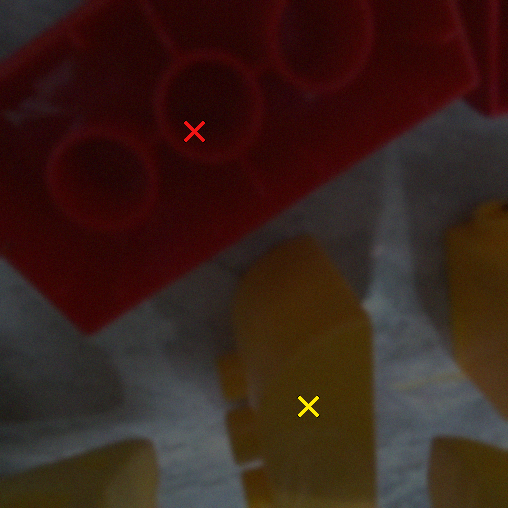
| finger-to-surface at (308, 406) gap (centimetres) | 2.9 |
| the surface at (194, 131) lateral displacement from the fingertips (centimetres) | 1.3 left |
